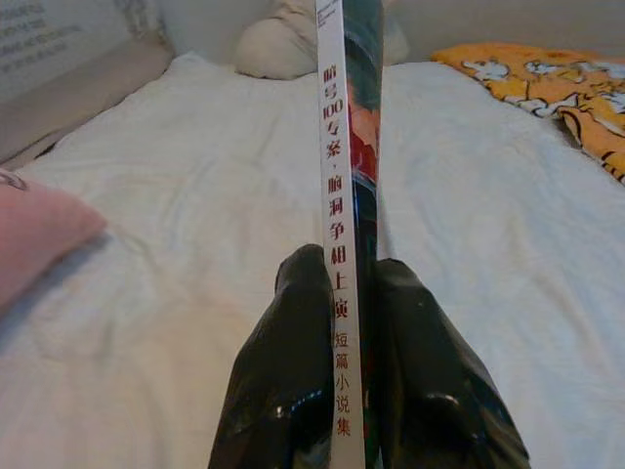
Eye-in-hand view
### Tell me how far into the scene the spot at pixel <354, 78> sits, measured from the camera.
0.090m.

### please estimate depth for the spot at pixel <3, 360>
Somewhere near 0.259m.

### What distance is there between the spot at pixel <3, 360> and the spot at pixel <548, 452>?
I get 0.336m.

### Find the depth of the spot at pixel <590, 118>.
Maybe 0.619m.

